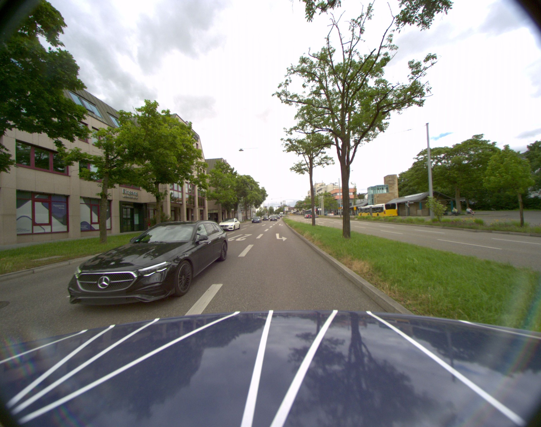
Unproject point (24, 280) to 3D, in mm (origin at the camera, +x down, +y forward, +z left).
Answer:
(1908, 5557, 7238)

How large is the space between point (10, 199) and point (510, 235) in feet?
104

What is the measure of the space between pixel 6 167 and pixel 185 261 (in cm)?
930

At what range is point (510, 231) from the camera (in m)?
12.3

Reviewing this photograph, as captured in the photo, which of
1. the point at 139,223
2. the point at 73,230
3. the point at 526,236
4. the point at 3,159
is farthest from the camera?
the point at 139,223

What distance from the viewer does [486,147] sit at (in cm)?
2713

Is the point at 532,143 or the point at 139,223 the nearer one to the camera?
the point at 139,223

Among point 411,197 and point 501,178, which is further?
point 411,197

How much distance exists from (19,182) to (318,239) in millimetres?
19438

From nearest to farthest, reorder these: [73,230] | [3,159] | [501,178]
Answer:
[3,159], [501,178], [73,230]

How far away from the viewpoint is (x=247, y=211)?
207ft

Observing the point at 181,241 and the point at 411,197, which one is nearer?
the point at 181,241

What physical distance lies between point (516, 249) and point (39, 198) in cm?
2789

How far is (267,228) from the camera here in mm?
24287

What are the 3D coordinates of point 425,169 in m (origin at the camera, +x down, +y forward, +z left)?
(-7.95, 33.05, -26.73)

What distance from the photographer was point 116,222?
19250 mm

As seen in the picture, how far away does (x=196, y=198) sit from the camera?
30.1m

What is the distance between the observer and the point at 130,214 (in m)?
23.0

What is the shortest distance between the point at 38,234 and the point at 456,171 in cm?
5047

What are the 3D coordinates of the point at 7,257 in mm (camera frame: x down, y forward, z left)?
(1726, 7863, 10939)

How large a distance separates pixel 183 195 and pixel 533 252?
29682 millimetres

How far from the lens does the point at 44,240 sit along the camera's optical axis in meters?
13.8

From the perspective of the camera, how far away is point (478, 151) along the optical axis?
30.9m
